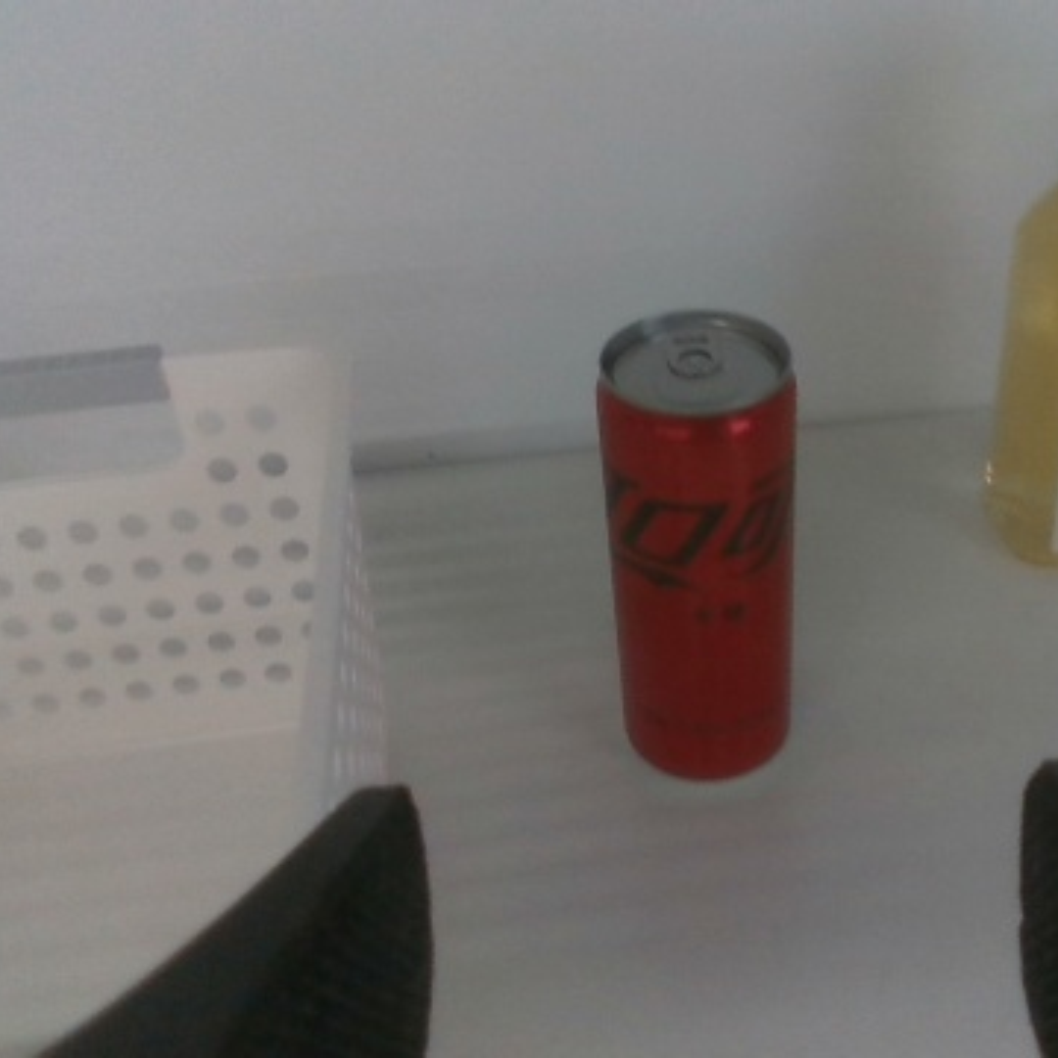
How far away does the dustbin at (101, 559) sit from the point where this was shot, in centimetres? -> 41.0 cm.
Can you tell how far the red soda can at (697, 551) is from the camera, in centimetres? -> 35.9 cm.
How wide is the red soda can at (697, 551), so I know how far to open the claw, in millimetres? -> 51 mm.
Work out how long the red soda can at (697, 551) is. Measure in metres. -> 0.145 m.
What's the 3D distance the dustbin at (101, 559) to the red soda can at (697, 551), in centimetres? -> 19.0 cm.
